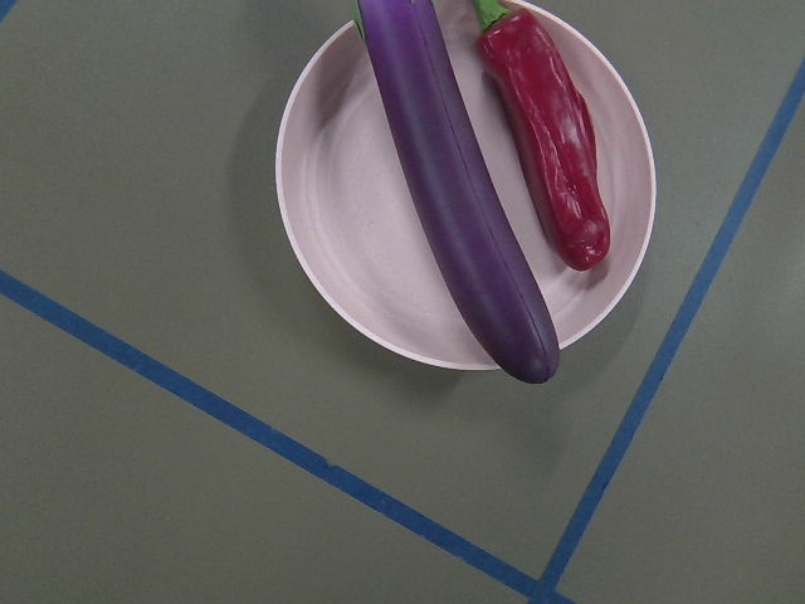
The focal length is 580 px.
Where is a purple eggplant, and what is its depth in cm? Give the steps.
Location: (482, 263)
Edge pixels: (415, 204), (490, 176)
Size in pixels = sqrt((490 - 415)**2 + (204 - 176)**2) = 80 px
True size ~ 3.8 cm
Depth = focal length * true size / size in pixels = 580 * 3.8 / 80 = 27.6 cm
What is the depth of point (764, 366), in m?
0.338
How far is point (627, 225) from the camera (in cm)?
31.4
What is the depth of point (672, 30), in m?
0.352
